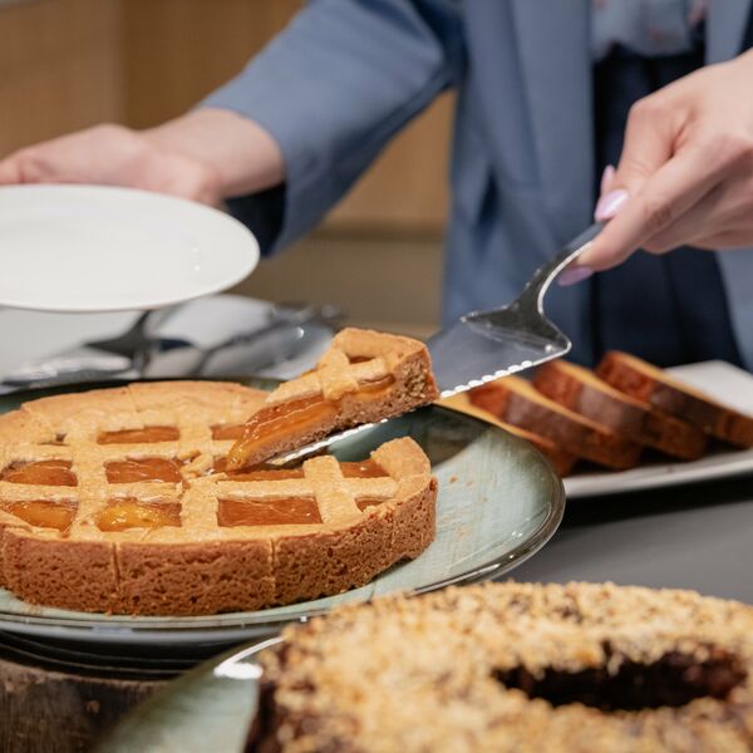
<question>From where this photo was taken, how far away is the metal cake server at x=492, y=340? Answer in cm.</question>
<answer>Close to 93.1 centimetres.</answer>
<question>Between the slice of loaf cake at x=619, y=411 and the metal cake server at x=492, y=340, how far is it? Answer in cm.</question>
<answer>I get 10.4 centimetres.</answer>
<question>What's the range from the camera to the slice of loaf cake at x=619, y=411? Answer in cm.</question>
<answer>Around 100.1 centimetres.</answer>
